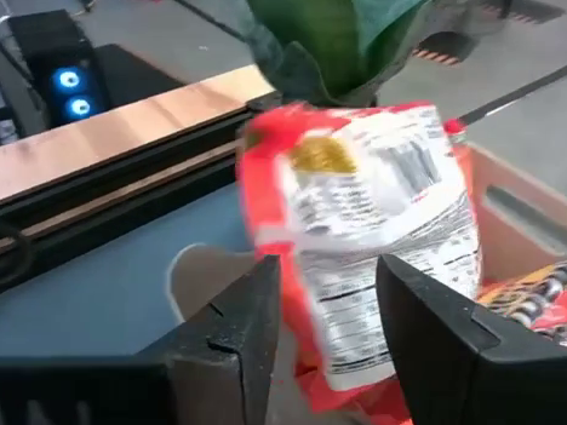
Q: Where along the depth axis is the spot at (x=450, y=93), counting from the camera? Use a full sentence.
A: The spot at (x=450, y=93) lies at roughly 217.3 cm from the camera.
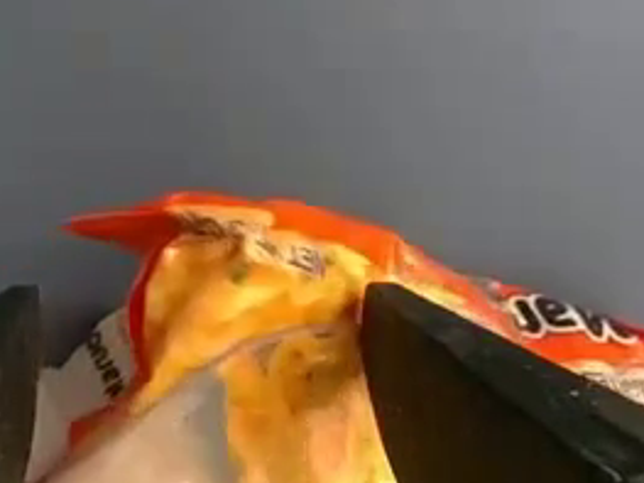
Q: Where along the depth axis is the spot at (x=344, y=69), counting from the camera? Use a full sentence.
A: The spot at (x=344, y=69) lies at roughly 13.5 cm from the camera.
